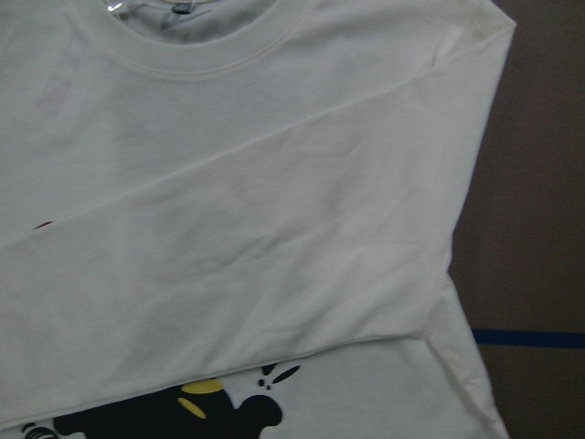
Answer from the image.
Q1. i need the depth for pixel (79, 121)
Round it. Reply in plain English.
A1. Somewhere near 12 in.

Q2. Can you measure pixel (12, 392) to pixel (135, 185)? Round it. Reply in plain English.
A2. My estimate is 7 in.

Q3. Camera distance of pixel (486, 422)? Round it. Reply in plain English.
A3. It's 11 in away.

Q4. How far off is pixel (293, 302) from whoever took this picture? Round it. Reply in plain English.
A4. It's about 12 in away.

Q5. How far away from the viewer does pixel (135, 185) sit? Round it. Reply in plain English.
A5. Around 12 in.

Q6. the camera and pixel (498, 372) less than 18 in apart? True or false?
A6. True

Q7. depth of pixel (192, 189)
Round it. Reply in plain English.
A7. It's roughly 12 in from the lens.

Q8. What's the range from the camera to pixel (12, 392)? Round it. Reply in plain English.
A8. Roughly 12 in from the viewpoint.

